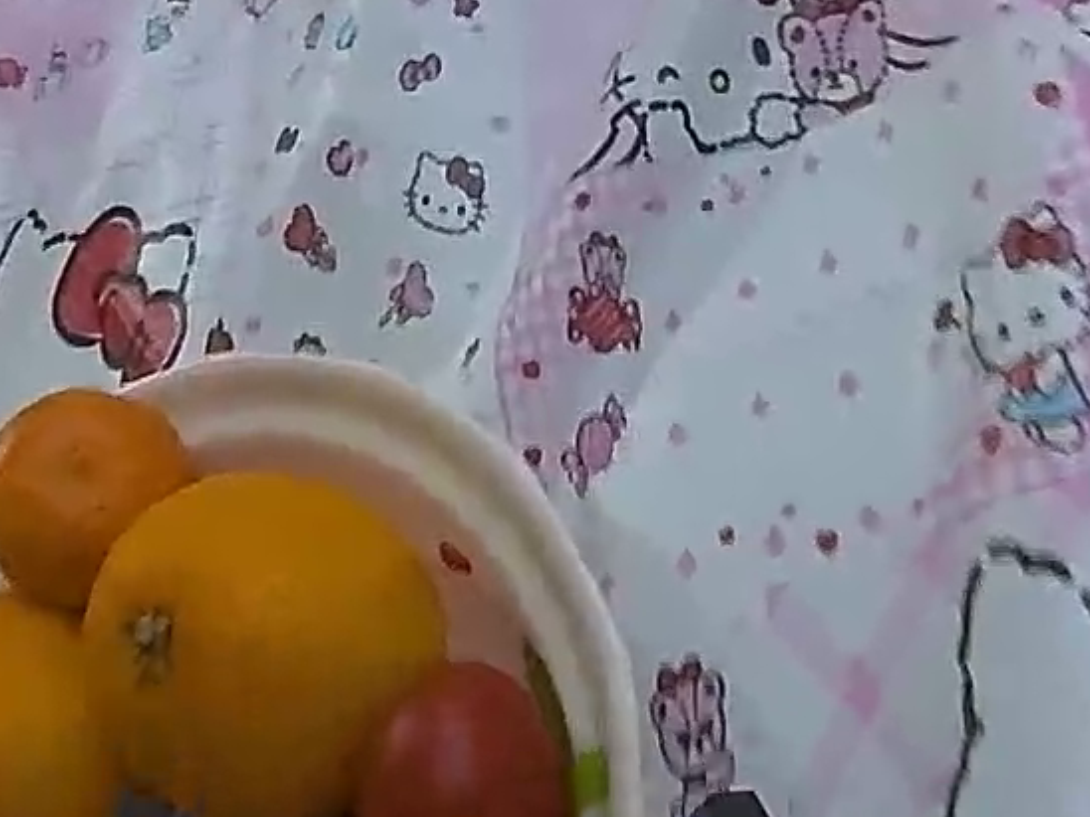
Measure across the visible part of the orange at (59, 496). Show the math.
Real size: about 4.3 cm
Edges: (0, 567), (141, 399)
Apparent size = sqrt((141 - 0)^2 + (567 - 399)^2) = 219 px
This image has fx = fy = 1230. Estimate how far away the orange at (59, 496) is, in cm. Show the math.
Distance = focal length * real size / apparent size = 1230 * 4.3 / 219 = 24.2 cm
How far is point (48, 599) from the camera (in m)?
0.229
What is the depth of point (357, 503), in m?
0.207
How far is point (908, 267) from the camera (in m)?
0.185
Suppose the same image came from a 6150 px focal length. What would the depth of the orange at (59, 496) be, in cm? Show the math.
Distance = focal length * real size / apparent size = 6150 * 4.3 / 219 = 120.8 cm
